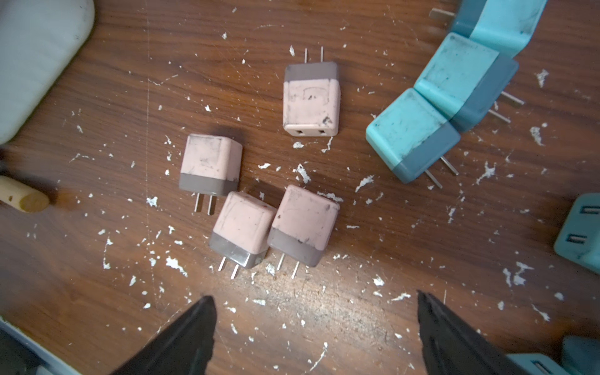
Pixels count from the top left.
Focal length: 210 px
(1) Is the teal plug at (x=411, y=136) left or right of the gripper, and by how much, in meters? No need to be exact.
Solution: 0.07 meters right
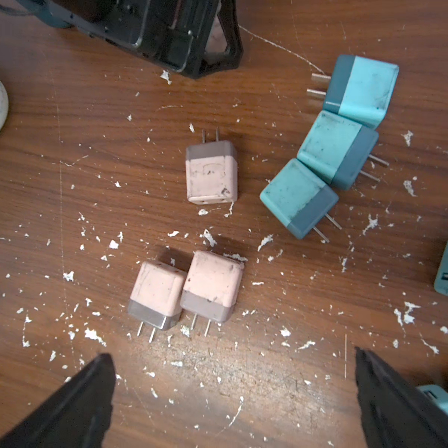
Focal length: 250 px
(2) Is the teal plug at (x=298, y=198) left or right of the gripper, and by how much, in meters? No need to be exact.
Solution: 0.05 meters right
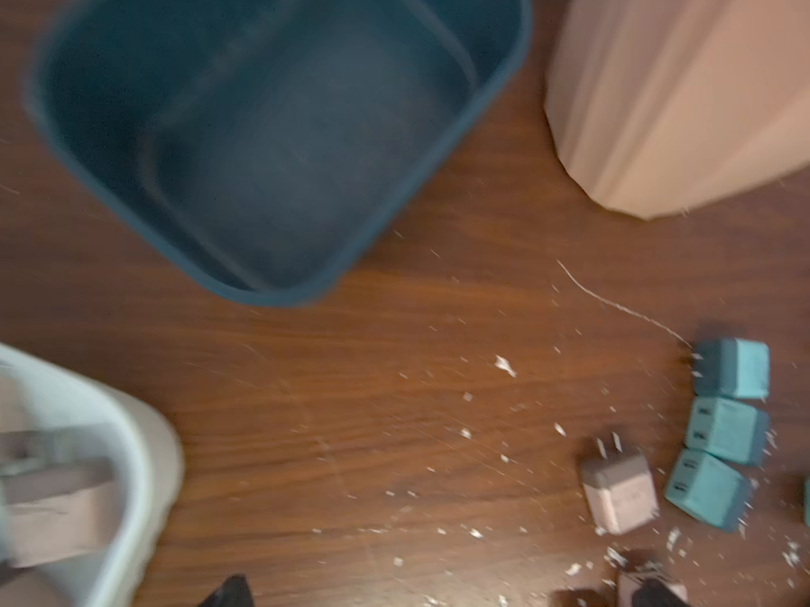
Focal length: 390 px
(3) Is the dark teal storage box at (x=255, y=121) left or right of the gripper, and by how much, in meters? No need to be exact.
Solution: 0.12 meters left
